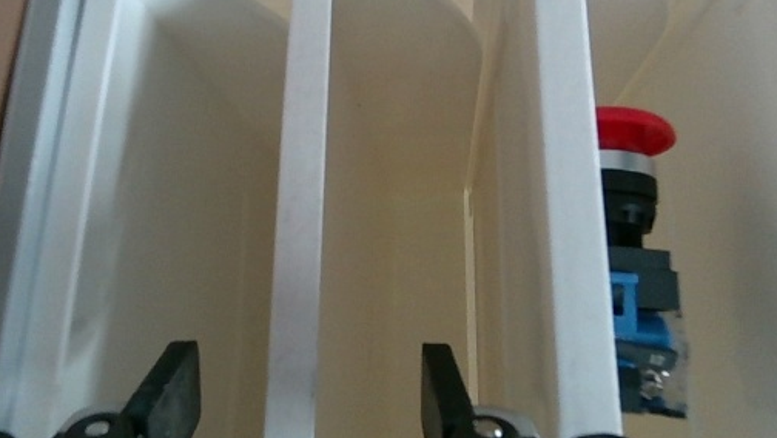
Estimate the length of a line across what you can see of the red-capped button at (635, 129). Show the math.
Actual size ≈ 1.2 cm
Endpoints: (633, 151), (638, 110)
Size in the image = √((638 − 633)² + (151 − 110)²) = 41 px
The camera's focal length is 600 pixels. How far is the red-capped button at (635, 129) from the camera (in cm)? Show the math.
Distance = focal length × actual size / size in the image = 600 × 1.2 / 41 = 17.6 cm
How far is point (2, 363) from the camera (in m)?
0.15
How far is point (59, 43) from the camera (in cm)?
17.3
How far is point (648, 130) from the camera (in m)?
0.17
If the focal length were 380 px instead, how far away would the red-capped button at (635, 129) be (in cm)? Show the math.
Distance = focal length × actual size / size in the image = 380 × 1.2 / 41 = 11.1 cm
